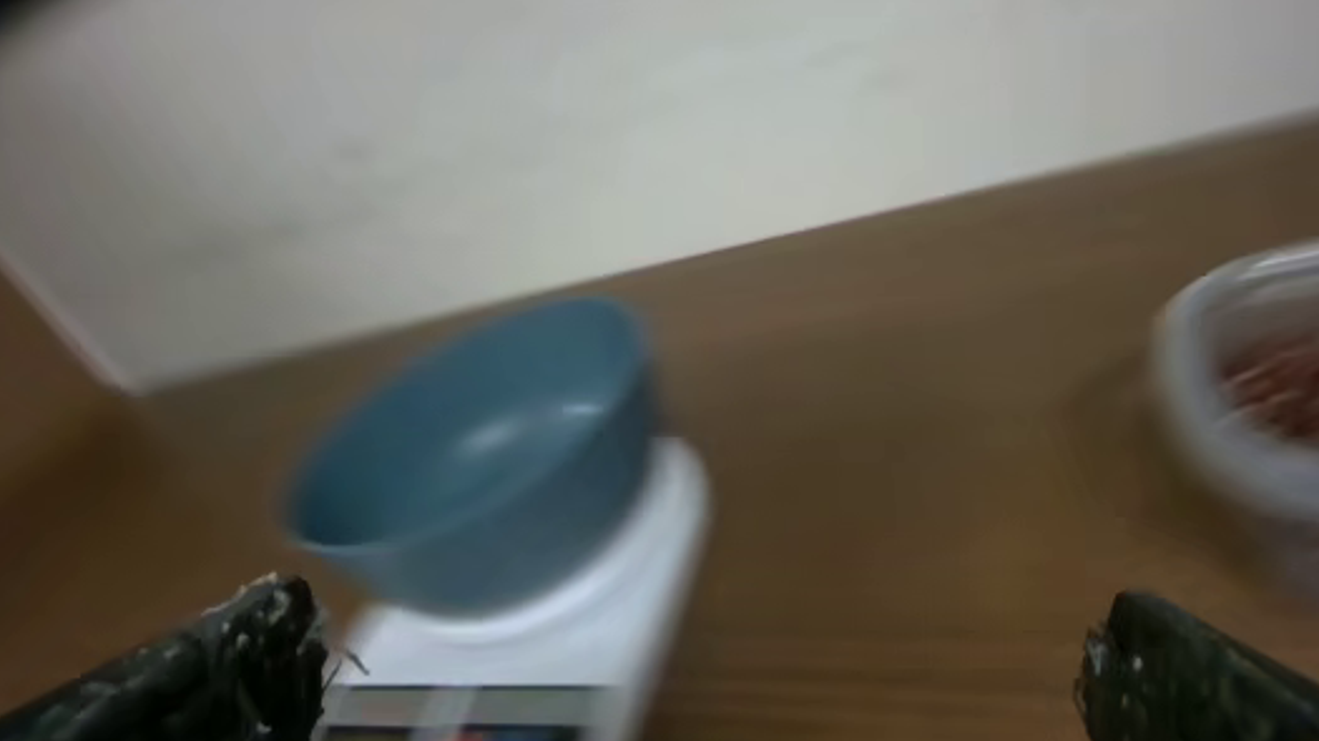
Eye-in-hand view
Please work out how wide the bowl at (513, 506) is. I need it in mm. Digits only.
135

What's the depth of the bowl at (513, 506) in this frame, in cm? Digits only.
29

